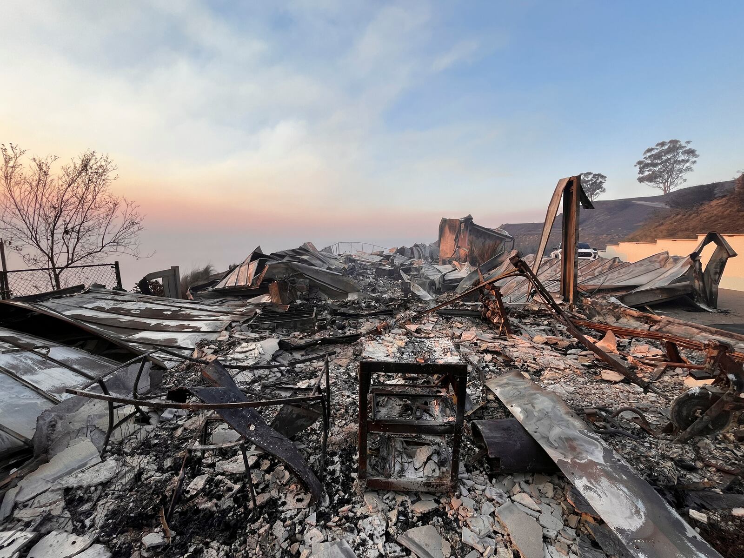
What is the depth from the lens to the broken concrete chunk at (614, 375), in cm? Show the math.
Edge pixels: (600, 371), (624, 378)
Actual size across the view ≈ 36.1 cm
Apparent size = √((624 − 600)² + (378 − 371)²) = 25 px
Focal length ≈ 290 px
Depth = focal length × actual size ÷ apparent size = 290 × 36.1 ÷ 25 = 418.8 cm
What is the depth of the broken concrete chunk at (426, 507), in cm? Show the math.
Edge pixels: (412, 510), (436, 503)
Actual size across the view ≈ 20.2 cm
Apparent size = √((436 − 412)² + (510 − 503)²) = 25 px
Depth = focal length × actual size ÷ apparent size = 290 × 20.2 ÷ 25 = 234.3 cm
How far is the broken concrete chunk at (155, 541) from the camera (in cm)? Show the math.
Edge pixels: (141, 542), (165, 537)
Actual size across the view ≈ 17.0 cm
Apparent size = √((165 − 141)² + (542 − 537)²) = 25 px
Depth = focal length × actual size ÷ apparent size = 290 × 17.0 ÷ 25 = 197.2 cm
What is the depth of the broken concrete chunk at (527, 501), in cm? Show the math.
Edge pixels: (511, 496), (540, 509)
Actual size across the view ≈ 24.7 cm
Apparent size = √((540 − 511)² + (509 − 496)²) = 32 px
Depth = focal length × actual size ÷ apparent size = 290 × 24.7 ÷ 32 = 223.8 cm
